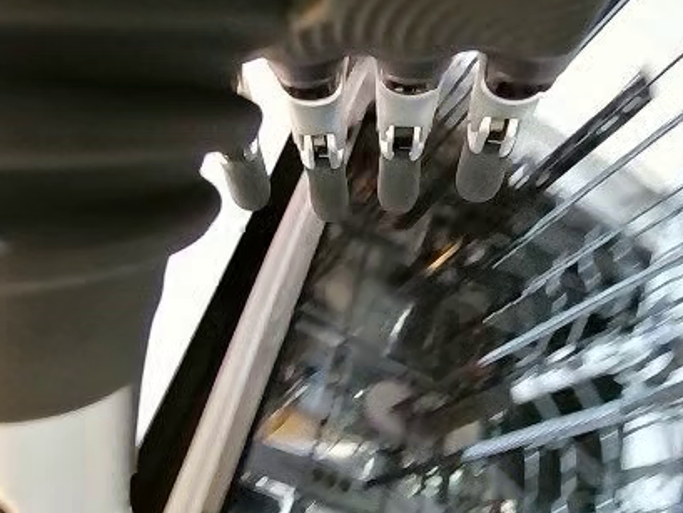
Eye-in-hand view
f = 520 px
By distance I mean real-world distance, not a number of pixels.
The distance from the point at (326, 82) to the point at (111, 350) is 0.101 m.
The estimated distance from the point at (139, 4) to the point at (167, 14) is 0.003 m.
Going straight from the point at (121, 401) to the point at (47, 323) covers 0.016 m.
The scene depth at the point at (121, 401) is 0.066 m.
